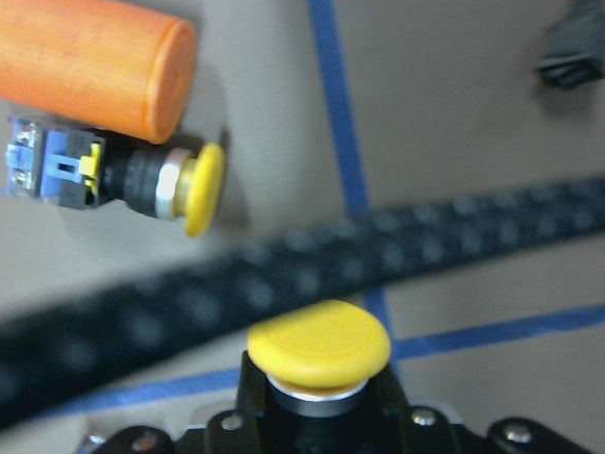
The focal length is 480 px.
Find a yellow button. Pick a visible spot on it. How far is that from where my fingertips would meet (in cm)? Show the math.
Where the fingertips would meet: at (312, 379), depth ≈ 16.0 cm
Yellow button: at (330, 344), depth ≈ 13.1 cm
Forward = object depth − fingertip depth = 13.1 − 16.0 = -2.9 cm
Right of the fingertips ≈ 0.3 cm
Down from the fingertips ≈ -2.0 cm
Total distance = √(forward² + right² + down²) = √((-2.9)² + 0.3² + (-2.0)²) = 3.5 cm
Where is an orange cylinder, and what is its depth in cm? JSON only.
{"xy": [92, 58], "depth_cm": 16.1}
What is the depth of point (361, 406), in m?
0.127
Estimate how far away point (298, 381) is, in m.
0.123
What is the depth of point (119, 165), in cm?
18.4
